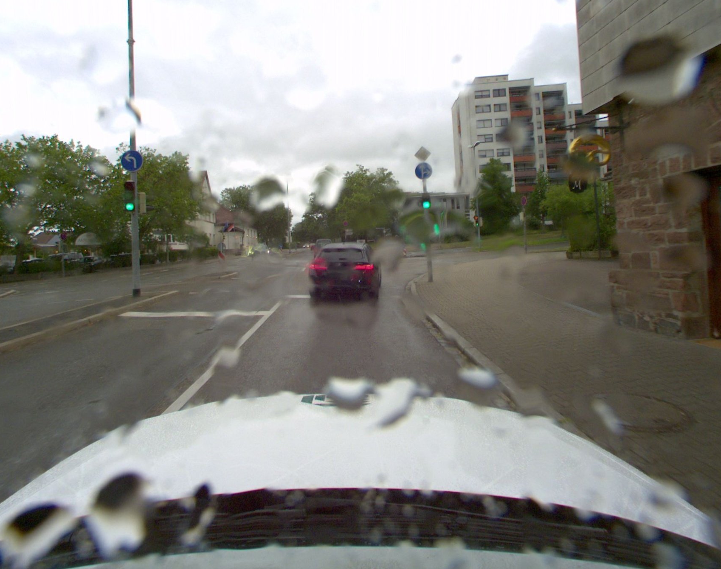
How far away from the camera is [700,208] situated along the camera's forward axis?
5.36 metres

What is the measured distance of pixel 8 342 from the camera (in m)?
5.84

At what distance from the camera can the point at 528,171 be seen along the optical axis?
2836 inches

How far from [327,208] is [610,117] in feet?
237

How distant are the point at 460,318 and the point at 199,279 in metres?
12.2

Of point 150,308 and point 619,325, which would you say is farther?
point 150,308

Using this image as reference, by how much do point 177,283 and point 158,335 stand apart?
31.9 ft

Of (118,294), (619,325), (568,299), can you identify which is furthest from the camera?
(118,294)

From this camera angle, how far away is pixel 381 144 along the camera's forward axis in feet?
46.4

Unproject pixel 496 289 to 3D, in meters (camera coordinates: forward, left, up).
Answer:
(11.22, -3.52, -0.06)

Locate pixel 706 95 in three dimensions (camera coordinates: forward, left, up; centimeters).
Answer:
(482, -393, 216)

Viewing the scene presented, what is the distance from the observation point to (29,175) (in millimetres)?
29531

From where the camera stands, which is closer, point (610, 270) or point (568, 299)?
point (610, 270)

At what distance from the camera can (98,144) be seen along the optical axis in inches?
398

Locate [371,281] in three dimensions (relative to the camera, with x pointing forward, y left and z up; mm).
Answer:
(10040, -230, 116)

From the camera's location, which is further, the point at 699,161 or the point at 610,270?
the point at 610,270

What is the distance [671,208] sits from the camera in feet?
18.1

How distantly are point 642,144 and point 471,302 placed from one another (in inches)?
172

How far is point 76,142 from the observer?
986 centimetres

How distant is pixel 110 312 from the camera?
8569 millimetres

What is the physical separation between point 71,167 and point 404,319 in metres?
35.3

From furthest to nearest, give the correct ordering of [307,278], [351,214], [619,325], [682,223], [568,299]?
[351,214], [307,278], [568,299], [619,325], [682,223]

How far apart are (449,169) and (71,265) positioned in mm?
34230
